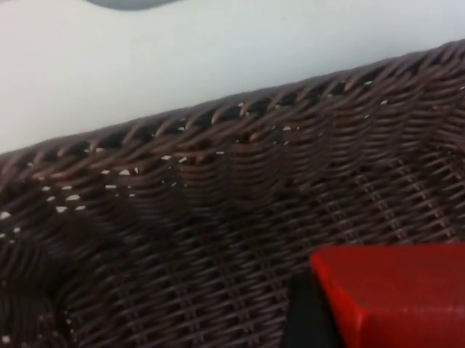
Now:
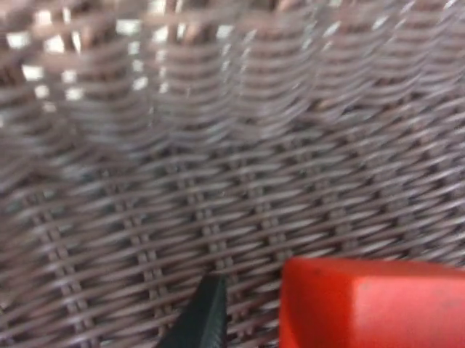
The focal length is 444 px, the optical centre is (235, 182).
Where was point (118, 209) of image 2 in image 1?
[161, 261]
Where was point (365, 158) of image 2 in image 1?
[331, 215]
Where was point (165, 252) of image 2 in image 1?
[193, 289]
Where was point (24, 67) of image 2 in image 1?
[106, 185]
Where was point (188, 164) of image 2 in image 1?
[206, 228]
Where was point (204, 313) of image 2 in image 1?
on the gripper
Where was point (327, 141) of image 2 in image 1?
[304, 204]
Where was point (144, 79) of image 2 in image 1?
[174, 182]
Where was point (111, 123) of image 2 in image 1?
[155, 208]
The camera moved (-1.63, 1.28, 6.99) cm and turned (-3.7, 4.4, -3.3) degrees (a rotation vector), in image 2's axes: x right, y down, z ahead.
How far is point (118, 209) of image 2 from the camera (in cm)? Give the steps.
Same point in image 1: (161, 261)
Lens distortion: small
With the camera's turn undone = (161, 261) rotated by (3.7, -4.4, 3.3) degrees = (123, 227)
Shift in y = 227 - 209 = 18 px
Pixels from centre = 227 - 182 = 45 px
Depth = (focal length * move down - pixels from centre * move ahead) / shift = (444 * 1.28 - 45 * 6.99) / 18 = (568.32 - 314.55) / 18 = 253.77 / 18 = 14.1 cm
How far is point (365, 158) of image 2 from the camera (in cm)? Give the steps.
Same point in image 1: (331, 215)
Lens distortion: small
With the camera's turn undone = (331, 215) rotated by (3.7, -4.4, 3.3) degrees = (294, 190)
Shift in x = 294 - 365 = -71 px
Pixels from centre = 294 - 235 = 59 px
Depth = (focal length * move right - pixels from centre * move ahead) / shift = (444 * (-1.63) - 59 * 6.99) / (-71) = (-723.72 - 412.41) / (-71) = -1136.13 / (-71) = 16.0 cm
